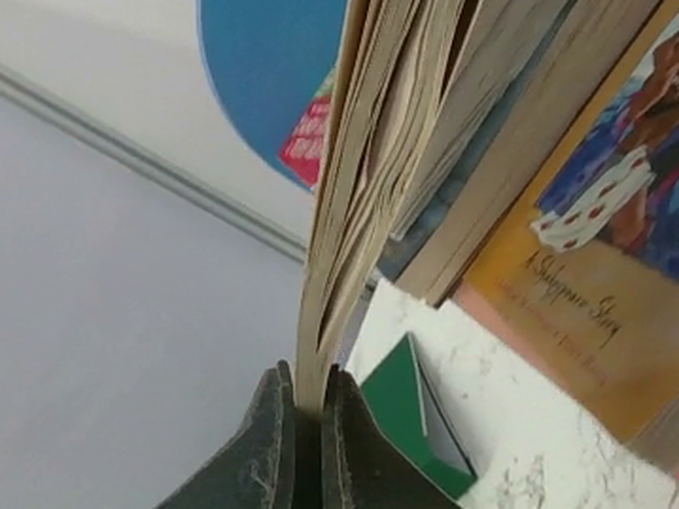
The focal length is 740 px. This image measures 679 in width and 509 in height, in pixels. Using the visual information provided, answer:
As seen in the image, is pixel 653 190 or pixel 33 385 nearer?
pixel 653 190

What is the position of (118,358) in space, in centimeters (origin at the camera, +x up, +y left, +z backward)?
(-14.6, 30.9, -101.9)

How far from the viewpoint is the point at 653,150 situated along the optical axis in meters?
0.23

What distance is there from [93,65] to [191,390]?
478 mm

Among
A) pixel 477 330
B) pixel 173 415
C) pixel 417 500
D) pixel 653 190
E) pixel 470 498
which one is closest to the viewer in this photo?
pixel 417 500

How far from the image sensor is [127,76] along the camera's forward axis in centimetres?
84.3

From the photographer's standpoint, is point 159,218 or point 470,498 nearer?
point 470,498

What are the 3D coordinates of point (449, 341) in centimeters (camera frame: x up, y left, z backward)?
(-11.4, -14.2, -96.0)

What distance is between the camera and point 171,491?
3.438ft

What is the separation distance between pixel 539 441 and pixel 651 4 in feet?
1.88

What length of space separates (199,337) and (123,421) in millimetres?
159

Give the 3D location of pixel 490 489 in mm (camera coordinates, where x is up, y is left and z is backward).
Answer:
(-250, -161, -781)

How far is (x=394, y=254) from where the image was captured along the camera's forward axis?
0.29 m

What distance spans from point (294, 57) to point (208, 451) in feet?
2.67

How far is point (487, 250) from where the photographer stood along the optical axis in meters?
0.28

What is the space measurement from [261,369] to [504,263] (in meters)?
0.90

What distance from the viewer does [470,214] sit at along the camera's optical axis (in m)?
0.28

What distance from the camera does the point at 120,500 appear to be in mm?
1010

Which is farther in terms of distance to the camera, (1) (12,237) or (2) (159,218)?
(2) (159,218)

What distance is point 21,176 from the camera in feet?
3.16

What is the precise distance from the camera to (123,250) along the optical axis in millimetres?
1030

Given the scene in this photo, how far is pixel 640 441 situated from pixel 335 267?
0.323ft

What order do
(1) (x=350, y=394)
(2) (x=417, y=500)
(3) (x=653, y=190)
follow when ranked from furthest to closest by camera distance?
(3) (x=653, y=190)
(1) (x=350, y=394)
(2) (x=417, y=500)
